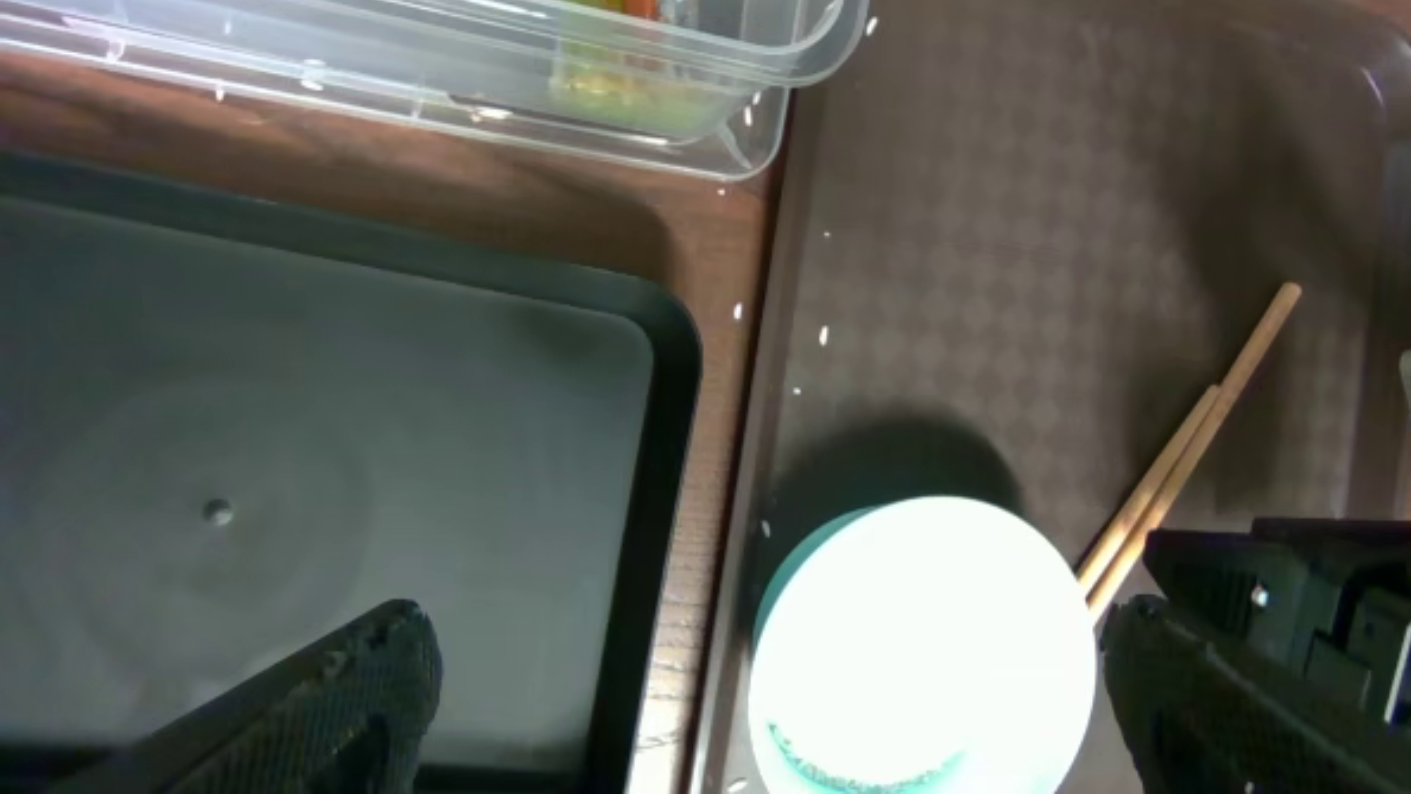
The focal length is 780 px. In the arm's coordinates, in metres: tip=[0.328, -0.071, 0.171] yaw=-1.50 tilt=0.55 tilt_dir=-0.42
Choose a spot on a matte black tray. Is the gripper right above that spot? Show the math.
Matte black tray: at (309, 414)
Spot straight below the gripper: (622, 476)
Error right in the image ≈ -0.098 m
Error up in the image ≈ 0.021 m
Image right, in the arm's axes = (cos(yaw), sin(yaw)) = (cos(-1.50), sin(-1.50)) = (0.071, -0.997)
Image up, in the arm's axes = (-sin(yaw), cos(yaw)) = (0.997, 0.071)
Move = error right * image right + error up * image up = -0.098 * (0.071, -0.997) + 0.021 * (0.997, 0.071) = (0.014, 0.099) m
New position = tip + move = (0.328, -0.071) + (0.014, 0.099) = (0.342, 0.028) m
Length of the move = sqrt(0.014^2 + 0.099^2) = 0.100 m
Lined up (within 0.02 m)? 0.100 >= 0.02, so no
